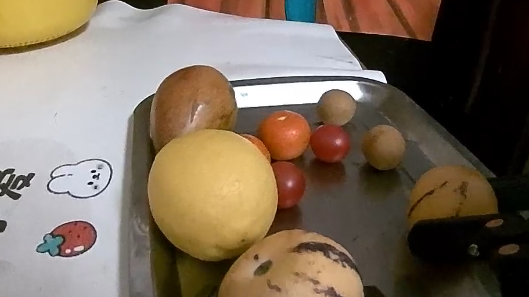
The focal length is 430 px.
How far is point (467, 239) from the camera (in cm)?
15.7
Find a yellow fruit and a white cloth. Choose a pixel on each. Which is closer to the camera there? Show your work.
Yellow fruit: pixel (212, 194), depth ≈ 16.7 cm
White cloth: pixel (35, 112), depth ≈ 29.1 cm
Depths: 16.7 < 29.1
Closer: yellow fruit
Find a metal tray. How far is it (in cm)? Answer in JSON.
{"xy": [354, 204], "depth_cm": 23.5}
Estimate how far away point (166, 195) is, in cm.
16.9
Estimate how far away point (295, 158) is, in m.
0.27
